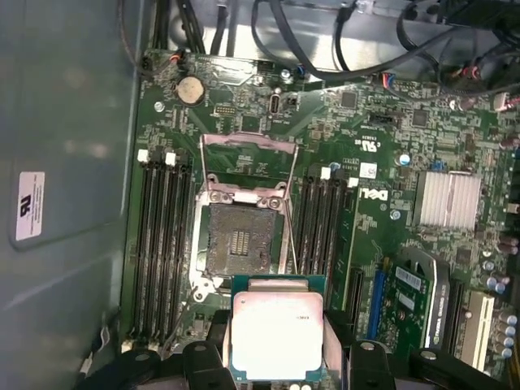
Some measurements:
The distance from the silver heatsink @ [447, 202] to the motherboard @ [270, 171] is 13.9 centimetres.
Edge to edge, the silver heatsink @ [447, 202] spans 4.6 centimetres.
